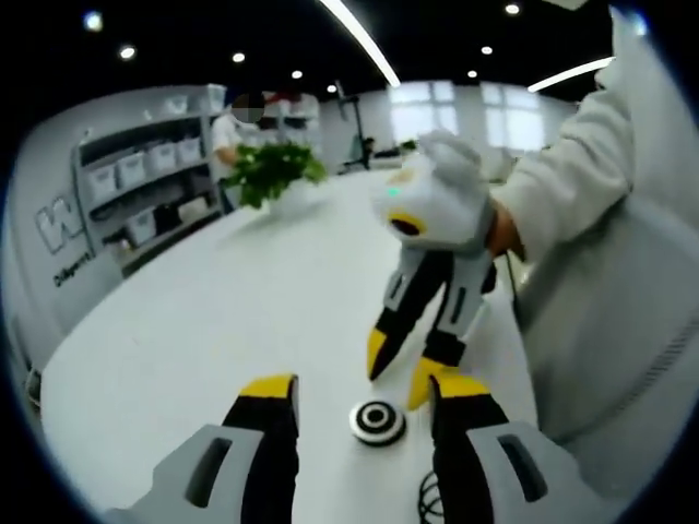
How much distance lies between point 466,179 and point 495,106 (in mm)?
5475

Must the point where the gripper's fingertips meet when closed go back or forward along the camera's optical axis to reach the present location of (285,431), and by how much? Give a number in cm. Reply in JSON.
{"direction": "back", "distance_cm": 4.7}

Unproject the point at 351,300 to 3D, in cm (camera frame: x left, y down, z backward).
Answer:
(0.8, 4.5, -31.8)

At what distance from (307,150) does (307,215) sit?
227 millimetres

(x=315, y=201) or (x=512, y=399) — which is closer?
(x=512, y=399)

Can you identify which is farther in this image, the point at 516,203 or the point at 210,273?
the point at 210,273

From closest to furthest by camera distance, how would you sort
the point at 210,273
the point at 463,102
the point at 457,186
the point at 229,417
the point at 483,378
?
the point at 229,417 < the point at 457,186 < the point at 483,378 < the point at 210,273 < the point at 463,102

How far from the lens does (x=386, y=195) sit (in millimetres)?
144

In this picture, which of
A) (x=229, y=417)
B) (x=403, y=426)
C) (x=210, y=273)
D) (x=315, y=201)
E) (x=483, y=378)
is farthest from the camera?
(x=315, y=201)

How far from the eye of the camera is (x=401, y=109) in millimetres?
4110

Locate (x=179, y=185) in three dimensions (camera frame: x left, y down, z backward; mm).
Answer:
(2108, -983, -2032)

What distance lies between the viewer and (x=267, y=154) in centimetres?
65.1

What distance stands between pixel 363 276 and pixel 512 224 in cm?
24.6

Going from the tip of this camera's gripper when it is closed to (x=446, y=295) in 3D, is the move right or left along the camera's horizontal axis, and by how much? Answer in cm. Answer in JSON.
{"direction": "right", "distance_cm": 6.2}

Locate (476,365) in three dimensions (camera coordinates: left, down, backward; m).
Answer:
(-0.117, 0.095, -0.191)

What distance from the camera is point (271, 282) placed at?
0.40m

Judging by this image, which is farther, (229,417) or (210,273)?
(210,273)

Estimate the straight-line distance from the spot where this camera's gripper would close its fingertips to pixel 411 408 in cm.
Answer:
7.6

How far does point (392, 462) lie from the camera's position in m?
0.13

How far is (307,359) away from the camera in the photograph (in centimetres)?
23.3

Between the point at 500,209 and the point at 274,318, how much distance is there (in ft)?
0.98

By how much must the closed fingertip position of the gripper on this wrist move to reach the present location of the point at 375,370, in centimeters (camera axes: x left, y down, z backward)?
(-1.2, 3.3, -7.7)

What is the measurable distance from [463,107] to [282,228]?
16.580 ft

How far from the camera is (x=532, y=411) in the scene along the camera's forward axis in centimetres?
12.8

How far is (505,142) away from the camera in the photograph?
3.68m

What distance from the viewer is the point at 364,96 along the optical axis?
4.18m

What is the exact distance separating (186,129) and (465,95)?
16.479ft
